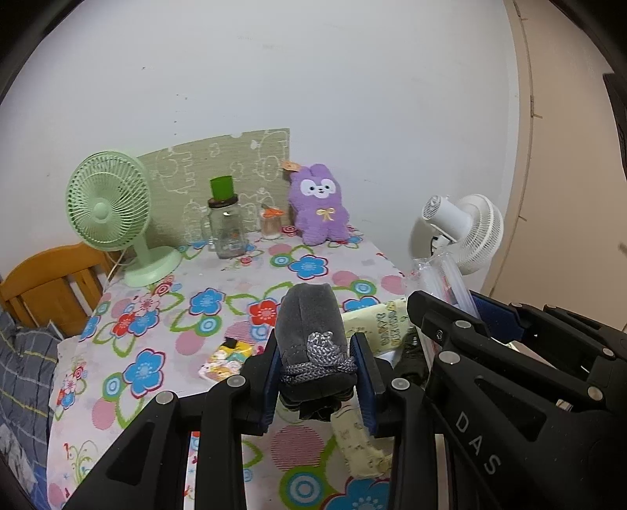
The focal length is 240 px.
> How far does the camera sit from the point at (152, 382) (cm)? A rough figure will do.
26 centimetres
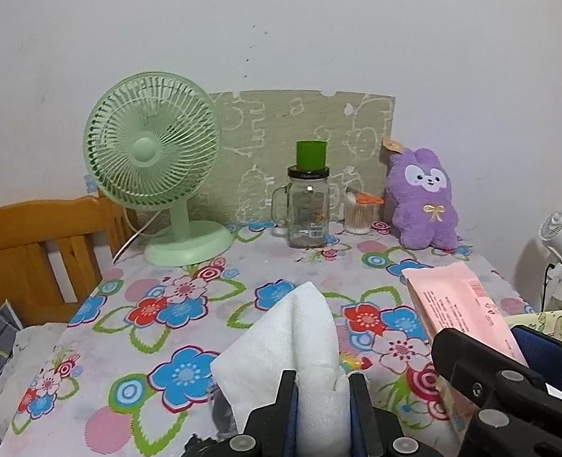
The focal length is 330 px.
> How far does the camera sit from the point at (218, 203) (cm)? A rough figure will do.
70 centimetres
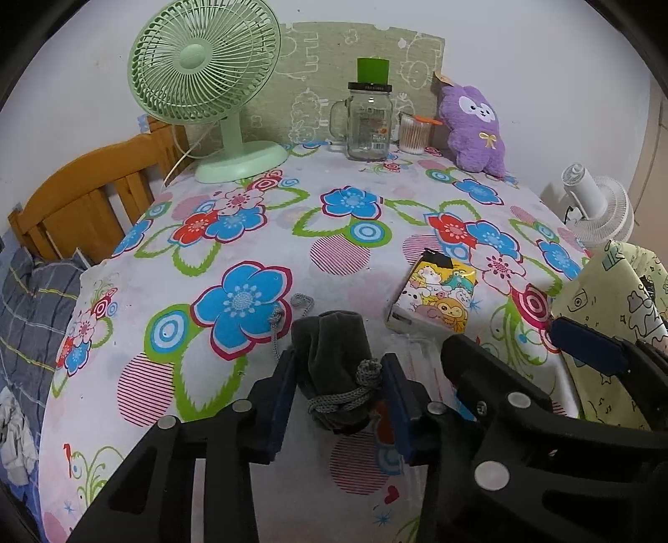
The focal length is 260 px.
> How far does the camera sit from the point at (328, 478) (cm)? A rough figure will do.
11 centimetres
